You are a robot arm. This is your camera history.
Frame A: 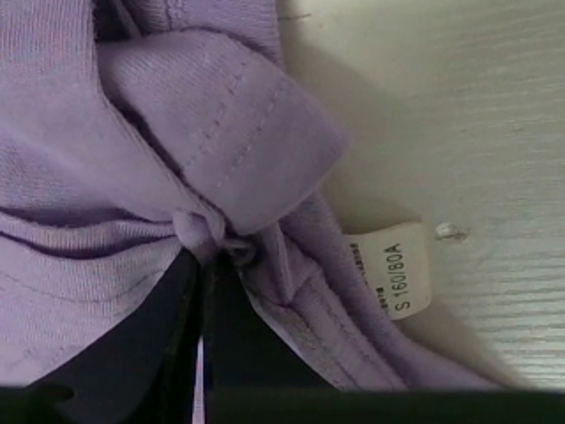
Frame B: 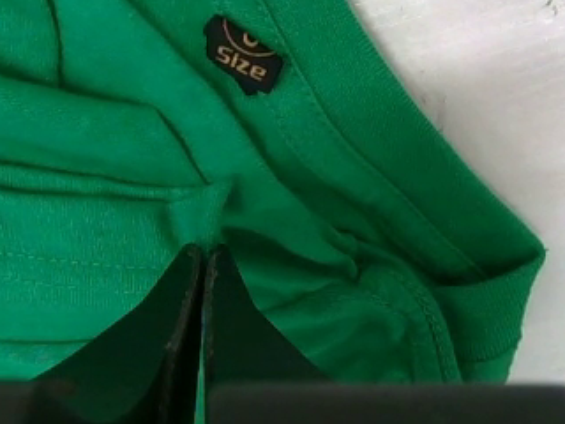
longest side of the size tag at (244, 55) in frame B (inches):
0.7
